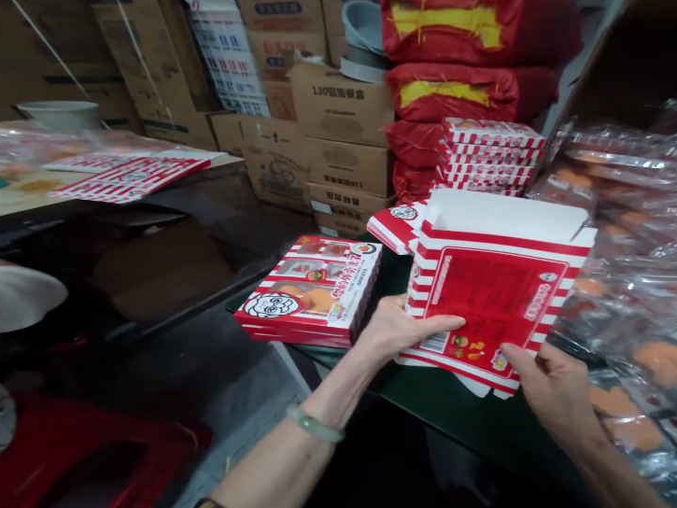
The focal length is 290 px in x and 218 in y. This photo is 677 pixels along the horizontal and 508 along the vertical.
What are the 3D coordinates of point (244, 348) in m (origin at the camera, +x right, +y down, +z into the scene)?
(-0.378, 0.527, 1.299)

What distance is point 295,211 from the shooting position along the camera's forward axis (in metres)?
2.034

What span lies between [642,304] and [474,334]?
0.308 meters

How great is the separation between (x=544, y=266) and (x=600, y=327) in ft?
0.885

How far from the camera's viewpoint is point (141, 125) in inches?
92.58

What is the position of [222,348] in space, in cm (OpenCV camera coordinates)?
(-45.9, 52.0, 130.1)

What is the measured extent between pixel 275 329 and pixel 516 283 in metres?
0.275

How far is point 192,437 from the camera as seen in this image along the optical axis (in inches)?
34.32

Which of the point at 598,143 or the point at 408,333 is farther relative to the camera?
the point at 598,143

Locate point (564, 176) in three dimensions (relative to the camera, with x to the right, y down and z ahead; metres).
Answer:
(0.484, -0.228, 0.557)

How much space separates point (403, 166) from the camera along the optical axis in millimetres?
1350

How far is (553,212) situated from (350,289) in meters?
0.250

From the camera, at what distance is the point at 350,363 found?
271mm

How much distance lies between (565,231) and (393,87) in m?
1.153

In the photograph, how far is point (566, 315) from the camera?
360 mm

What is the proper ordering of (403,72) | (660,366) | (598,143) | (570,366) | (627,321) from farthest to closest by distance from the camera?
1. (403,72)
2. (598,143)
3. (627,321)
4. (660,366)
5. (570,366)

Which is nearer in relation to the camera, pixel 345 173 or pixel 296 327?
pixel 296 327

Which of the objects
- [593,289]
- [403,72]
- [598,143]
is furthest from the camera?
[403,72]

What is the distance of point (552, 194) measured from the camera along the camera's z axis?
512mm

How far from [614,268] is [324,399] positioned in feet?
1.657

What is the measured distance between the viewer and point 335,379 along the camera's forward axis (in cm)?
26.7

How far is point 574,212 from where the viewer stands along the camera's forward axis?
19.6cm
